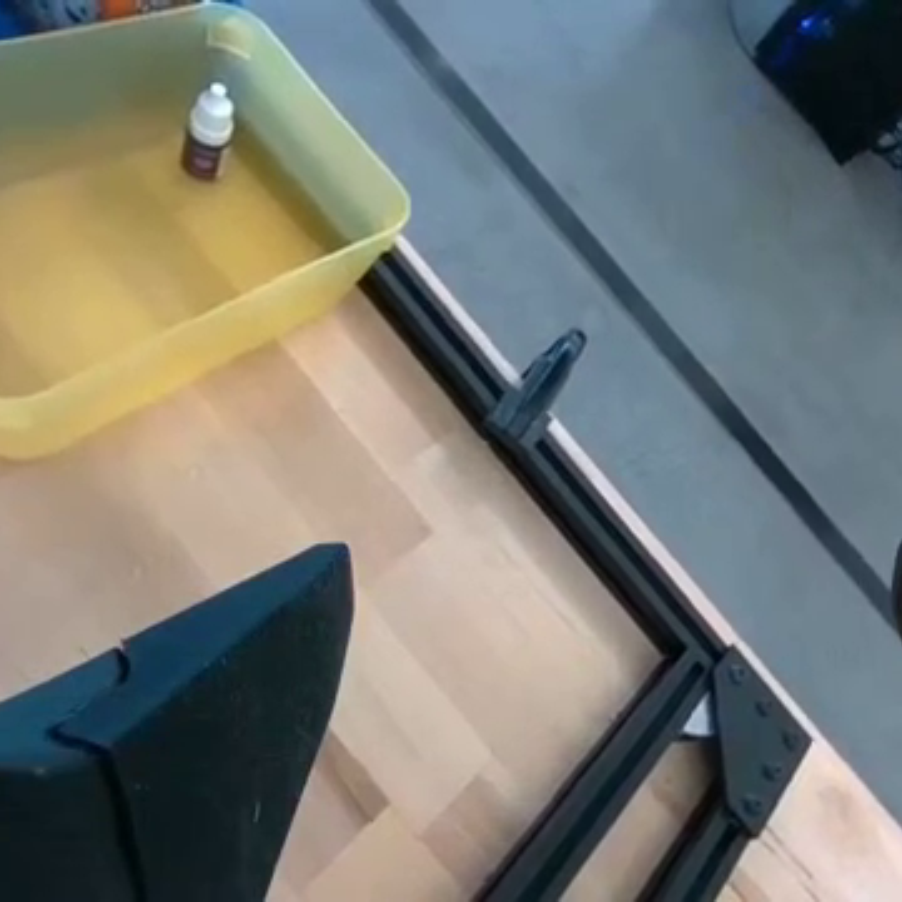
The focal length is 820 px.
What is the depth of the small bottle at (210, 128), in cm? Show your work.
Real span ≈ 4.3 cm
Endpoints: (199, 175), (222, 83)
Apparent span = √((222 − 199)² + (175 − 83)²) = 95 px
Depth = focal length × real span / apparent span = 820 × 4.3 / 95 = 37.1 cm
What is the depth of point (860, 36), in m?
2.23
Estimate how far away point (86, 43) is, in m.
0.31
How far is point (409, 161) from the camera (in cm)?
161.0
